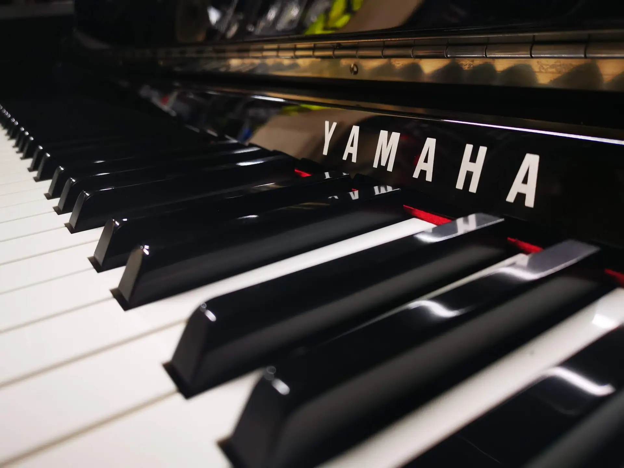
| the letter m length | 1.7 centimetres |
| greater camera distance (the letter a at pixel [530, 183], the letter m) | the letter m |
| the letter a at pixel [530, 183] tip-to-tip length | 2.0 centimetres |
